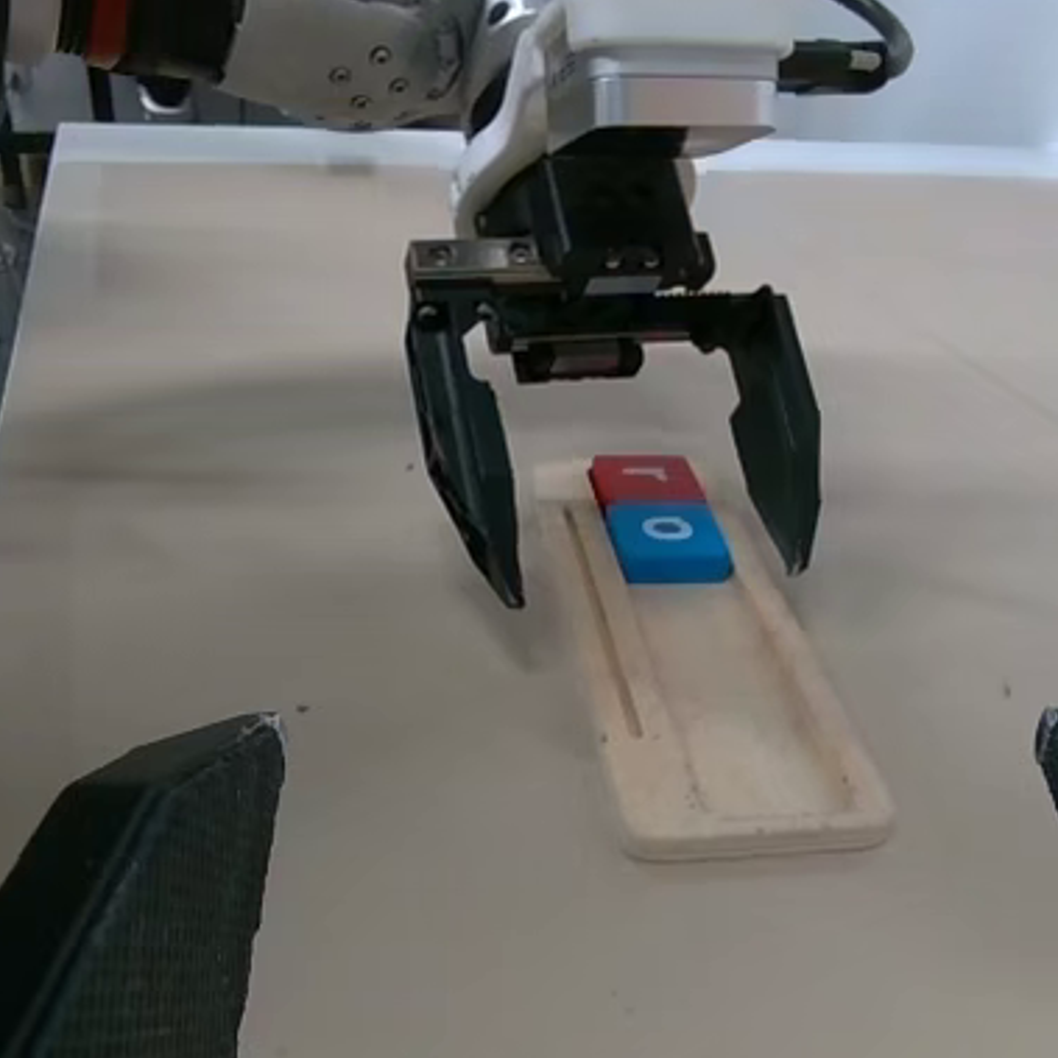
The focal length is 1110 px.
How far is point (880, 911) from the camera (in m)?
0.210
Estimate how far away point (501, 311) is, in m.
0.284
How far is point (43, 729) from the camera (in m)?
0.244
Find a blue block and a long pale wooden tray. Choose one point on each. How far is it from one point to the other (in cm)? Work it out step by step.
Blue block: pixel (668, 542), depth ≈ 29.9 cm
Long pale wooden tray: pixel (735, 757), depth ≈ 24.1 cm
Gap across the image ≈ 5.2 cm
Depth gap = 29.9 − 24.1 = 5.8 cm
Distance = √(gap across the image² + depth gap²) = √(5.2² + 5.8²) = 7.8 cm
